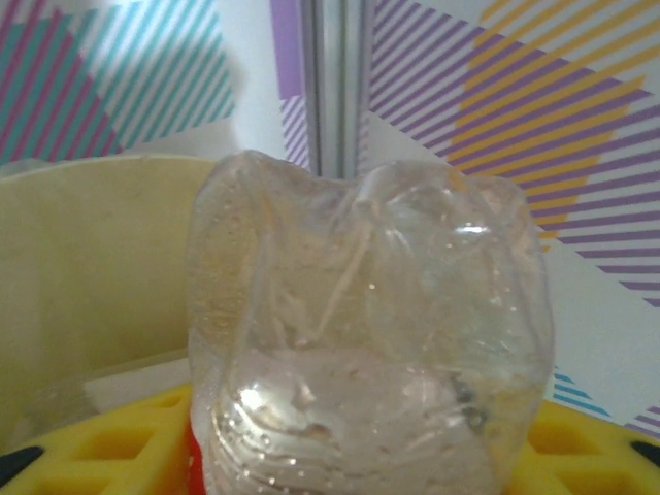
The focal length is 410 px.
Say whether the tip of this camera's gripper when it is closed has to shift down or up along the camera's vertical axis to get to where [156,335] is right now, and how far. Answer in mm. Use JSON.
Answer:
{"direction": "down", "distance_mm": 23}

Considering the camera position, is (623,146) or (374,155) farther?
(374,155)

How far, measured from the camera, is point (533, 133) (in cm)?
21.5

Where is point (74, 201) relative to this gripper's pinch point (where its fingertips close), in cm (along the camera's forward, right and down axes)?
(10.6, -12.5, -5.9)

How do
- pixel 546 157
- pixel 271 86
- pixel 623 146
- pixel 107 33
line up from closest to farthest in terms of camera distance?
pixel 623 146, pixel 546 157, pixel 107 33, pixel 271 86

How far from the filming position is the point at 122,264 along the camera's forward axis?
23.0 cm

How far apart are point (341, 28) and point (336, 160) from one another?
111mm

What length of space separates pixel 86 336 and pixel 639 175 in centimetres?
30.7

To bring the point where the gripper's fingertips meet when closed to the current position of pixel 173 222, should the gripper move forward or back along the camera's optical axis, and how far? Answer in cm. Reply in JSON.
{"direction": "forward", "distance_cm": 12.7}

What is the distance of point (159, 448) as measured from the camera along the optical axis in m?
0.062

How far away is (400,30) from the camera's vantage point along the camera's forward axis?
266mm

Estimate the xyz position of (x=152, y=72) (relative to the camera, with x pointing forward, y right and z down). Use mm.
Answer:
(266, -115, -117)

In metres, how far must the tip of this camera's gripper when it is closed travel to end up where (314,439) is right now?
0.042

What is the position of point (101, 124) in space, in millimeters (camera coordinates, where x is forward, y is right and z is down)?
(269, -150, -84)

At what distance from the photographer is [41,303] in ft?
0.714

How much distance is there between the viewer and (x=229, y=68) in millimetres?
293

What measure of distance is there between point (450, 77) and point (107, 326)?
0.262 meters

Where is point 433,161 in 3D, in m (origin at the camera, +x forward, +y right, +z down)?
(0.292, 0.078, -0.063)

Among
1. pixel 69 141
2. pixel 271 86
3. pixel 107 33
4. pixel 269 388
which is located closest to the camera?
pixel 269 388

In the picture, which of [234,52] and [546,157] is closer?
[546,157]

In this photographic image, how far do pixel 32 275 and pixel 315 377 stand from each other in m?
0.211

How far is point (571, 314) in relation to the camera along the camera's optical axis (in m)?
0.241

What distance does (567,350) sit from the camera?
25.5 centimetres

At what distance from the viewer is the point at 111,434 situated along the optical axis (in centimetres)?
6.9

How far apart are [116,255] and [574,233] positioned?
0.253m

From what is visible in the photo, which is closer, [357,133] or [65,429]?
[65,429]

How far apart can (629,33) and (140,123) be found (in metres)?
0.280
